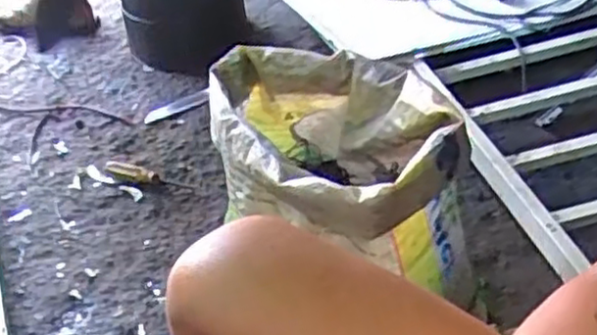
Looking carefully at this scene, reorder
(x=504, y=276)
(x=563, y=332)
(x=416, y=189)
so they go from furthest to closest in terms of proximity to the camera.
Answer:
(x=504, y=276) → (x=416, y=189) → (x=563, y=332)

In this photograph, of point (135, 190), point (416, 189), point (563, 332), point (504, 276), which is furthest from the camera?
point (135, 190)

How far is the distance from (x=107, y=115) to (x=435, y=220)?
0.790m

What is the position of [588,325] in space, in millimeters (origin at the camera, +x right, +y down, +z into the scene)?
(145, 81, 381)

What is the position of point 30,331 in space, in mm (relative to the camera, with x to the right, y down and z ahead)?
(-377, 230, 969)

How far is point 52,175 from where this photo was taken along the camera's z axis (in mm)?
1208

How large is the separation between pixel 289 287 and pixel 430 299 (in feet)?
0.281

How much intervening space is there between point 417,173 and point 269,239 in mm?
260

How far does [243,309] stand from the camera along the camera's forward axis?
434 mm

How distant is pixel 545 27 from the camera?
4.314ft

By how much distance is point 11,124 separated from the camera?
53.91 inches

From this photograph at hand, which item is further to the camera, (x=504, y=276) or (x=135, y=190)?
(x=135, y=190)

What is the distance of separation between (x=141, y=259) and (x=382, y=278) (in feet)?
2.194

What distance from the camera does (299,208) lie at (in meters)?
0.751

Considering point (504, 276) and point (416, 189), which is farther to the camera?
point (504, 276)

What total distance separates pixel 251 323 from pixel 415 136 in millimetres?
434

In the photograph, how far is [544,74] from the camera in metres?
1.223

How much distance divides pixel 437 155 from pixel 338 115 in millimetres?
283

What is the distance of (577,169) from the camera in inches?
42.65

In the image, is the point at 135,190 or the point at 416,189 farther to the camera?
the point at 135,190

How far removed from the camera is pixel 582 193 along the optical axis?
107.9cm

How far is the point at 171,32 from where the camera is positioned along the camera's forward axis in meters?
1.404

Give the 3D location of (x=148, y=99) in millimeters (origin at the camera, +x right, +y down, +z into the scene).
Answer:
(-289, -128, 1379)
